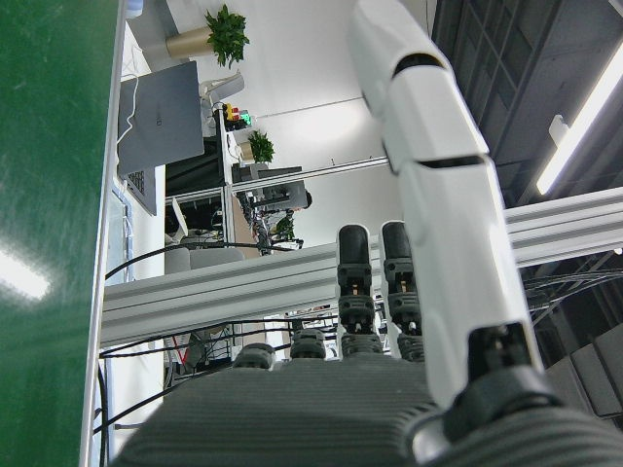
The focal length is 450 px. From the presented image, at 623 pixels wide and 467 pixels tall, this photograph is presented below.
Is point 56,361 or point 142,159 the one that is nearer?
point 56,361

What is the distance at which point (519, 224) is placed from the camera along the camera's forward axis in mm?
493

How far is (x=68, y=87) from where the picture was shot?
0.367 metres

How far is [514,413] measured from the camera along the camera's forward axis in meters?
0.064

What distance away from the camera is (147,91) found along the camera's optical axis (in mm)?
1223

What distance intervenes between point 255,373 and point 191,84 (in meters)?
1.228

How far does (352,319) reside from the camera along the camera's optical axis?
197 mm

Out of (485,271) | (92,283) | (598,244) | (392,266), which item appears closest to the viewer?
(485,271)

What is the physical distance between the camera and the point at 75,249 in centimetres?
32.8

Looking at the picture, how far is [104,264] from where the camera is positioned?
373mm

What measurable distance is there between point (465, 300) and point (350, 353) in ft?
0.352

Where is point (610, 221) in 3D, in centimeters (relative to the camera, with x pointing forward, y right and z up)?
(48.3, 32.0, 1.7)

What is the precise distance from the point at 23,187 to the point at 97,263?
0.315ft

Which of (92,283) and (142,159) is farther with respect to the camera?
(142,159)

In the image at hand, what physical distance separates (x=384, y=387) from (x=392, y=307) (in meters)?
0.114

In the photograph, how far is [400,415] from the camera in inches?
3.02

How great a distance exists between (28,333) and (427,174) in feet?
0.872

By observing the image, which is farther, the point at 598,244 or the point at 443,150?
the point at 598,244

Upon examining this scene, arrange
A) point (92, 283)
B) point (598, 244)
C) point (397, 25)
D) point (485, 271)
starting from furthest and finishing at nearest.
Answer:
point (598, 244)
point (92, 283)
point (397, 25)
point (485, 271)

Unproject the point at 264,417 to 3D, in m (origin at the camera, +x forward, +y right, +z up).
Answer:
(0.078, -0.008, -0.031)

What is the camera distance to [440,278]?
74 millimetres

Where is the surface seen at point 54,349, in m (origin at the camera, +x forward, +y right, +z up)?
(0.280, -0.161, -0.070)

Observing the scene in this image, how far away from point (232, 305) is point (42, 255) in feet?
0.712
